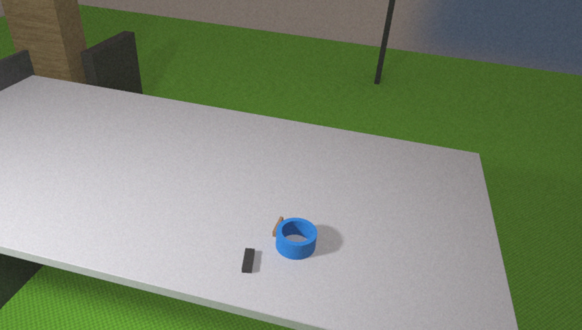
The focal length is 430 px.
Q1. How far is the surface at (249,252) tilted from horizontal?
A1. 0 degrees

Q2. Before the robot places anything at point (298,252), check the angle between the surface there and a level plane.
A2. 90 degrees

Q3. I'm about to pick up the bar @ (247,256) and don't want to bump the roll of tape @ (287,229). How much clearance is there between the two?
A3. 5.5 centimeters

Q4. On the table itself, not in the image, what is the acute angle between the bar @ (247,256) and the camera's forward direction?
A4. 0 degrees

